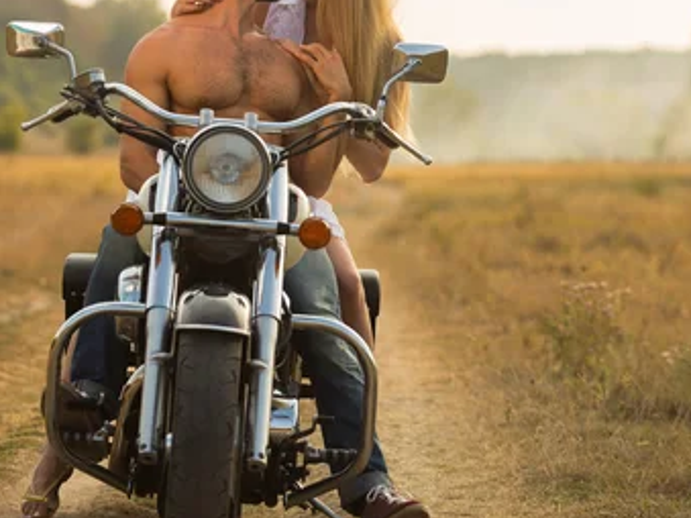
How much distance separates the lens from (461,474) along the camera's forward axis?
6706 millimetres

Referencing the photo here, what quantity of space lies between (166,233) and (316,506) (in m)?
1.25

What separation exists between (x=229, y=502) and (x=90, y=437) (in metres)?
0.64

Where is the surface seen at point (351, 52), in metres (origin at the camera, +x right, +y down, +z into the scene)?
(0.02, -0.71, 5.40)

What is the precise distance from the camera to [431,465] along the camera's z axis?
690cm

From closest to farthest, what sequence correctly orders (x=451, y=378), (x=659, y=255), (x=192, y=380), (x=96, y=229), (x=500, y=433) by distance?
(x=192, y=380)
(x=500, y=433)
(x=451, y=378)
(x=659, y=255)
(x=96, y=229)

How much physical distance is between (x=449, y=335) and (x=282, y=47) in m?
6.70

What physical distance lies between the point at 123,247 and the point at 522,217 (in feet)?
67.5

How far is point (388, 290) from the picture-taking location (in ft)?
52.1

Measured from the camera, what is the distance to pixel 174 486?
4.28 meters

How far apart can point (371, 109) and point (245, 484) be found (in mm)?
1261

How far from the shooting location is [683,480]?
20.2 ft

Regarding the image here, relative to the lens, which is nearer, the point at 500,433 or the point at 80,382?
the point at 80,382

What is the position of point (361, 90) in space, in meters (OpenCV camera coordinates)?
(0.06, -0.58, 5.40)

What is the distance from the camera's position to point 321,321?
4.69m

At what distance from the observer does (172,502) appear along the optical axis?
4.32 meters

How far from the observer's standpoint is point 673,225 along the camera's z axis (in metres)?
23.1

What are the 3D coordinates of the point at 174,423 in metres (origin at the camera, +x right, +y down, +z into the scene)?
(-0.46, 0.45, 4.29)

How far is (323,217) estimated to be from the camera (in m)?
5.01

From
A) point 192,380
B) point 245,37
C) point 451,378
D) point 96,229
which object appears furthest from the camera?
point 96,229

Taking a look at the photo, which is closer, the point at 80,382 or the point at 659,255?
the point at 80,382

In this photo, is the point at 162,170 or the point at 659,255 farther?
the point at 659,255

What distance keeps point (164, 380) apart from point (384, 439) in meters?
3.18
